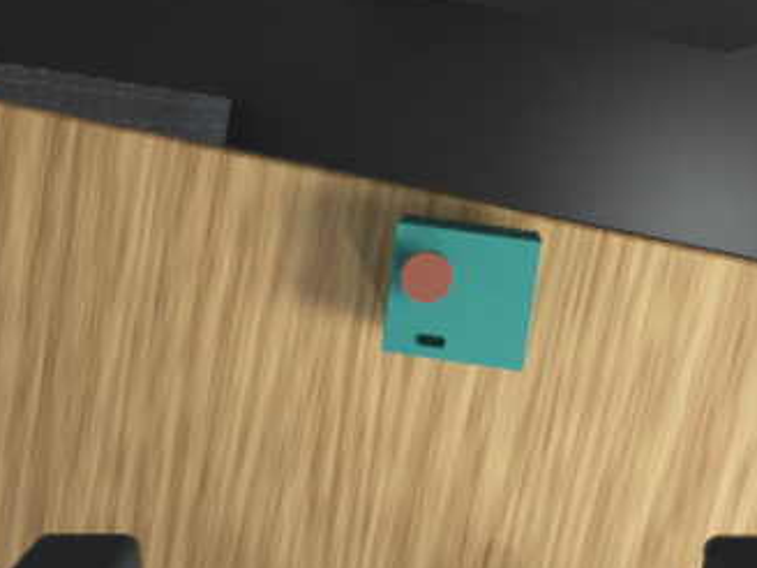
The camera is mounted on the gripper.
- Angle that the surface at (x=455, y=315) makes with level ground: 0 degrees
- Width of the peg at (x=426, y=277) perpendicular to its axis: 2 cm
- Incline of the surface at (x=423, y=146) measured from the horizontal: 0 degrees
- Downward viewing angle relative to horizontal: 77 degrees
